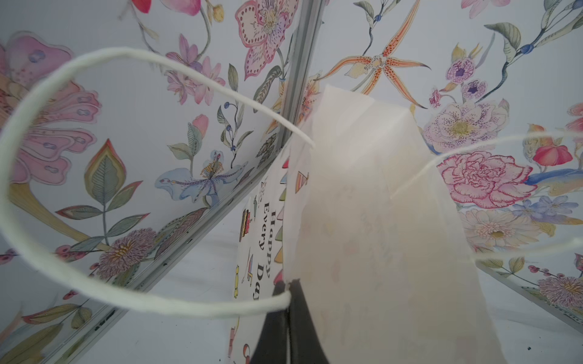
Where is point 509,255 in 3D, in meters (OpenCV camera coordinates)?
(0.514, 0.171, 0.474)

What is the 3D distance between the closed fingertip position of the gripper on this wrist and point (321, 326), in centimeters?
5.6

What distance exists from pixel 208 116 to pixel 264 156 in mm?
272

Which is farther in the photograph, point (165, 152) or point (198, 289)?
point (198, 289)

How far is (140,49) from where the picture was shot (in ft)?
0.695

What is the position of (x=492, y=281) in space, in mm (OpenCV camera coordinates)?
(462, 222, 464)

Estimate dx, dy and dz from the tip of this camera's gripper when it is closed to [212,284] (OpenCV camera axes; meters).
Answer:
(-0.133, 0.124, 0.263)

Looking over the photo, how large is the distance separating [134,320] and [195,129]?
11.36 inches

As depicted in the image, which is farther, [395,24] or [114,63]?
[395,24]

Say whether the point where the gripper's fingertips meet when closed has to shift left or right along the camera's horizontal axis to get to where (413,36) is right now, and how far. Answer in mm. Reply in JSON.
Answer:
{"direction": "right", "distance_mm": 223}

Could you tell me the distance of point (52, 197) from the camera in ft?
0.701

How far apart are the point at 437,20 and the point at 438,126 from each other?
0.582ft

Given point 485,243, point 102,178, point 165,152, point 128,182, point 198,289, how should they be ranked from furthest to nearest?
point 485,243, point 198,289, point 165,152, point 128,182, point 102,178

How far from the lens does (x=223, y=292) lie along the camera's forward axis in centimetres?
35.3

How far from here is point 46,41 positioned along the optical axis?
15.8 cm

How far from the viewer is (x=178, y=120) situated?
11.67 inches

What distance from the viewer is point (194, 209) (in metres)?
0.442

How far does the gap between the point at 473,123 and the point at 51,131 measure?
0.604 metres

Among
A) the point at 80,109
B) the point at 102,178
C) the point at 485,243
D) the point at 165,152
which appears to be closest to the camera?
the point at 80,109

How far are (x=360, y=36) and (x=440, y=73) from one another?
0.532 feet

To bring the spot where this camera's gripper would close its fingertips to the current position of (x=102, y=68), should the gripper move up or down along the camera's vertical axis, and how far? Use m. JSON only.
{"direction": "up", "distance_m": 0.148}

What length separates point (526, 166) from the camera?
0.379 m

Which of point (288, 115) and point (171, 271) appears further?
point (288, 115)

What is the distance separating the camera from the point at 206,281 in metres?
0.357

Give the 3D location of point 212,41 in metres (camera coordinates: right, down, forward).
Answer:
(-0.103, -0.171, 0.276)

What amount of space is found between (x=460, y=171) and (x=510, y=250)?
0.219m

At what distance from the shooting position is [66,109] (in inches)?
7.38
